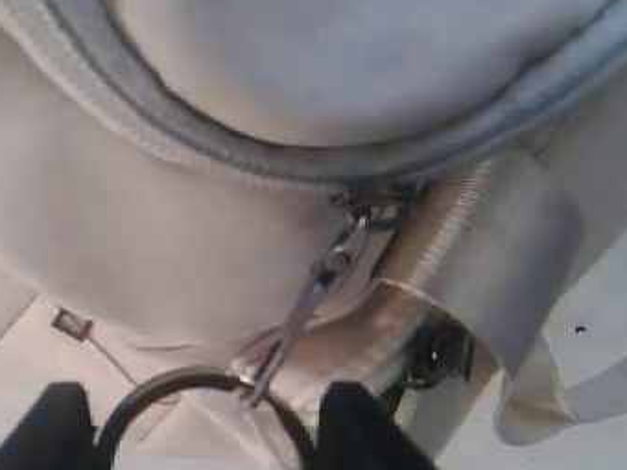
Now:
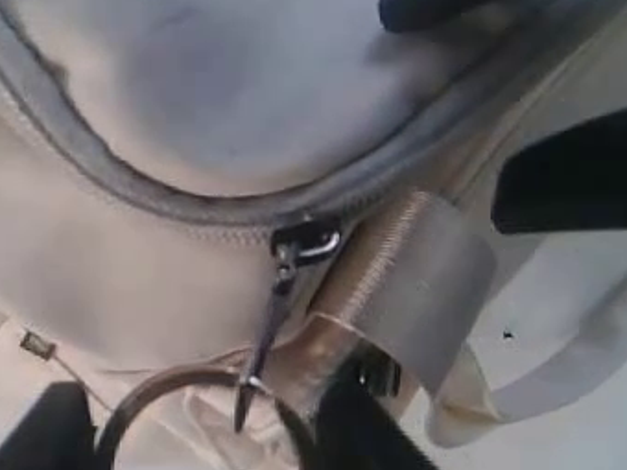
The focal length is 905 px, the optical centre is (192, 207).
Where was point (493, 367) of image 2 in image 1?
[565, 363]
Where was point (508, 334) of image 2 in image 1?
[580, 328]
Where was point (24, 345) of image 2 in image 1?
[57, 324]
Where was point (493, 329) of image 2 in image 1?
[565, 322]
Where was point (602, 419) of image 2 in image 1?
out of view
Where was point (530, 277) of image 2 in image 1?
[608, 267]
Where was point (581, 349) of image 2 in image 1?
out of view
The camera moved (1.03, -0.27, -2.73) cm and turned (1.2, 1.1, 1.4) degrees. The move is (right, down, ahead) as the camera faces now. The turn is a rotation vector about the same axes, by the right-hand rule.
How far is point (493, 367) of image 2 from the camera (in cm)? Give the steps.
In image 1: (565, 363)
Lens distortion: small
With the camera's turn undone = (565, 363) rotated by (-1.2, -1.1, -1.4) degrees = (550, 372)
Parallax in x = 550 - 493 = 57 px
Pixels from centre = 550 - 192 = 358 px
Depth = (focal length * move right - pixels from centre * move ahead) / parallax = (905 * 1.03 - 358 * (-2.73)) / 57 = (932.15 - (-977.34)) / 57 = 1909.49 / 57 = 33.5 cm
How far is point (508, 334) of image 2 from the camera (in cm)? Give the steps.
In image 1: (580, 328)
Lens distortion: small
With the camera's turn undone = (580, 328) rotated by (-1.2, -1.1, -1.4) degrees = (564, 337)
Parallax in x = 564 - 508 = 56 px
Pixels from centre = 564 - 192 = 372 px
Depth = (focal length * move right - pixels from centre * move ahead) / parallax = (905 * 1.03 - 372 * (-2.73)) / 56 = (932.15 - (-1015.56)) / 56 = 1947.71 / 56 = 34.8 cm
